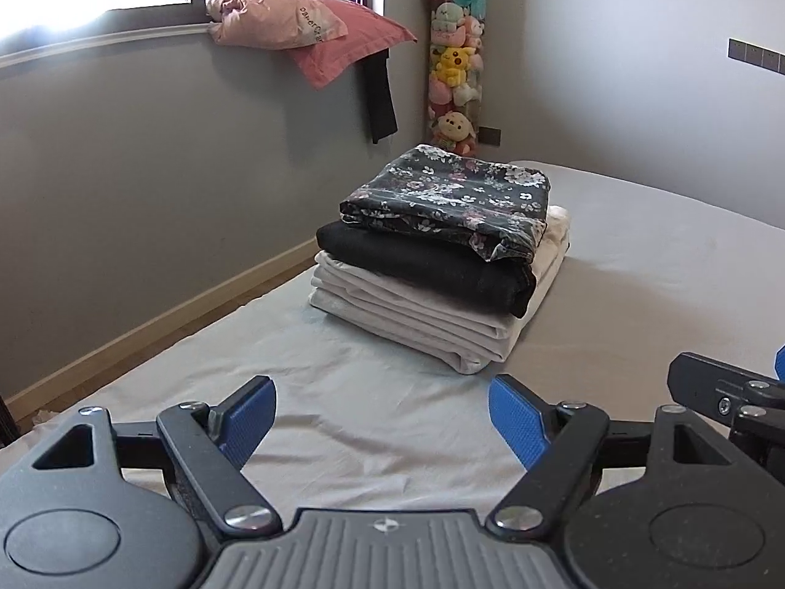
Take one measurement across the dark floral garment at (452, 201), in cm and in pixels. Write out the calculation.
Physical size ≈ 23.4 cm
Opposite edges: (369, 182), (546, 223)
Apparent size = √((546 - 369)² + (223 - 182)²) = 182 px
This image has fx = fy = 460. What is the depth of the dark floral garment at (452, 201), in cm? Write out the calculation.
Depth = focal length × physical size / apparent size = 460 × 23.4 / 182 = 59.1 cm
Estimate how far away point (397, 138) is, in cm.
209.2
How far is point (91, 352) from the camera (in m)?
1.148
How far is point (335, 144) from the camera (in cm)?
177.7
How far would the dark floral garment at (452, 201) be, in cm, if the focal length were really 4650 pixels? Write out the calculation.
Depth = focal length × physical size / apparent size = 4650 × 23.4 / 182 = 597.9 cm
